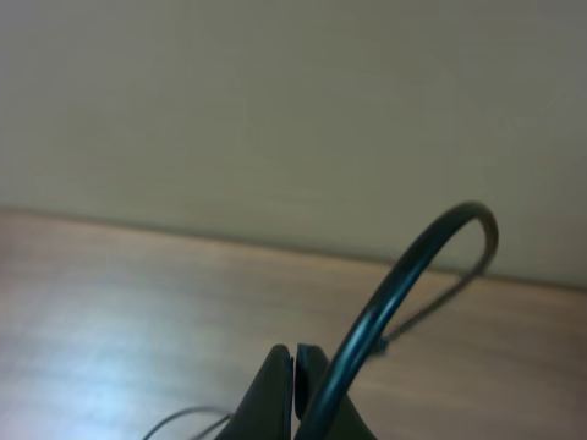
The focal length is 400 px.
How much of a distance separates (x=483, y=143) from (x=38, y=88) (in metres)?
0.488

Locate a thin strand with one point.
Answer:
(173, 417)

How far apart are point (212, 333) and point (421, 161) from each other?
1.145 ft

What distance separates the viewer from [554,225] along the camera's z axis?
0.459 meters

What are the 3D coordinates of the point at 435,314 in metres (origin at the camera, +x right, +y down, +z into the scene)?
(0.193, 0.128, 0.532)

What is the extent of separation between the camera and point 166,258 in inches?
24.32

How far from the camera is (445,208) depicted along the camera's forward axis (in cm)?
47.6

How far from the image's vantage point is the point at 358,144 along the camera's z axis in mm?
422

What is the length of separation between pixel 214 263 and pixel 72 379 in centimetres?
23.7

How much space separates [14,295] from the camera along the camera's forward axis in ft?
1.964

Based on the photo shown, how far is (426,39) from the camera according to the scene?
1.024 feet

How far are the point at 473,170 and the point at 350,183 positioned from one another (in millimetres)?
137

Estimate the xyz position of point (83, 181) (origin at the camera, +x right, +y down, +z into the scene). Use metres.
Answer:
(-0.313, -0.058, 0.594)

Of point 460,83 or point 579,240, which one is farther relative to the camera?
point 579,240

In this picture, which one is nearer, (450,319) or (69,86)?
(69,86)

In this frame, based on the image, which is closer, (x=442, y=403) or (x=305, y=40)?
(x=305, y=40)

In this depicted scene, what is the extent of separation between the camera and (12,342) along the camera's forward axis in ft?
1.816

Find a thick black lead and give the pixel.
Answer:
[400,293]

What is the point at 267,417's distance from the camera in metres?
0.061
